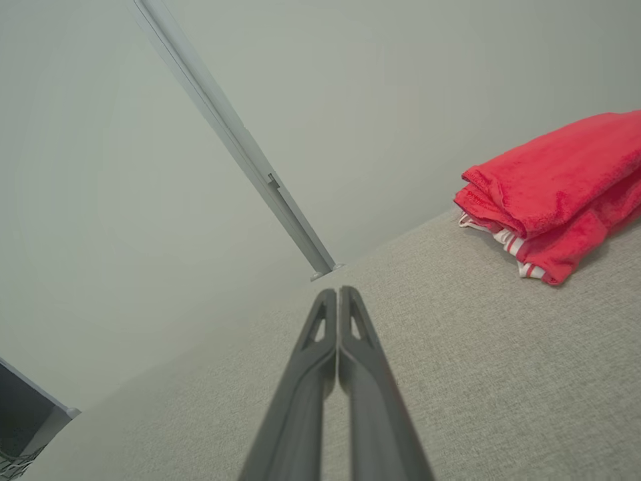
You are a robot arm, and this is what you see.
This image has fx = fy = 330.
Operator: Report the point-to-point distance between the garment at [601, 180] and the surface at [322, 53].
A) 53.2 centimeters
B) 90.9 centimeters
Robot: A)
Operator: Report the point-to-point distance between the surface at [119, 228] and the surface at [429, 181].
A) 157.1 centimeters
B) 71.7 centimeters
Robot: B)
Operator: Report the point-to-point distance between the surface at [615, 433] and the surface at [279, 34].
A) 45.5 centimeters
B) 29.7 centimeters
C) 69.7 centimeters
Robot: C)
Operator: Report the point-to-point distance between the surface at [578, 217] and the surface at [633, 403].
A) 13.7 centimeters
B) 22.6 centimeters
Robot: A)
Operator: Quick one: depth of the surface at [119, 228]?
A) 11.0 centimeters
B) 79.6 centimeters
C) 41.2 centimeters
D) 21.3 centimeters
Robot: B)
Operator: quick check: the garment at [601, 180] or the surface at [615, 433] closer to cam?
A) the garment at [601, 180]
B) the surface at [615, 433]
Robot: B)
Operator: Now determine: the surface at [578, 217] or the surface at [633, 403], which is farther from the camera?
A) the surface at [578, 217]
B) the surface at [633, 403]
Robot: A)
